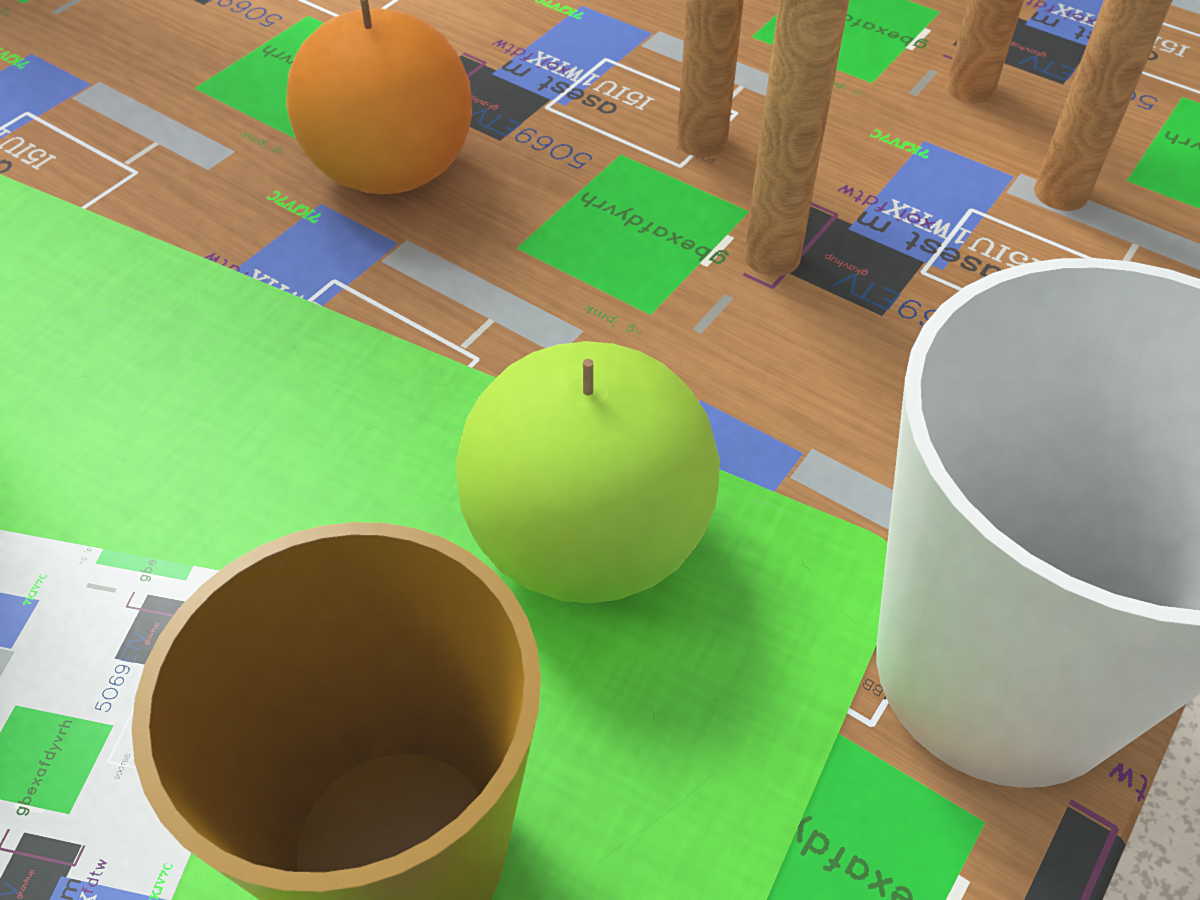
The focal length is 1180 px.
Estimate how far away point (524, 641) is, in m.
0.217
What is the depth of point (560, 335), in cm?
38.1
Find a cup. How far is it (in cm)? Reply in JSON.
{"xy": [1075, 484], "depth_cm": 29.5}
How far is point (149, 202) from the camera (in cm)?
42.0
